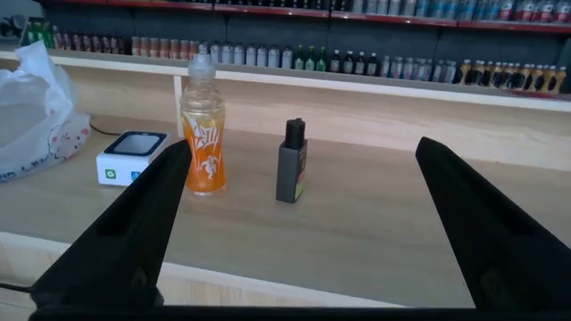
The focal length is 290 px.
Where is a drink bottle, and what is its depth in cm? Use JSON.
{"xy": [202, 134], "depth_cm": 43.9}
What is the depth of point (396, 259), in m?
0.43
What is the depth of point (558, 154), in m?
0.69
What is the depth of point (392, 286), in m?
0.39
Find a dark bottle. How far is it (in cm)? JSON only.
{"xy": [292, 165], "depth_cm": 47.4}
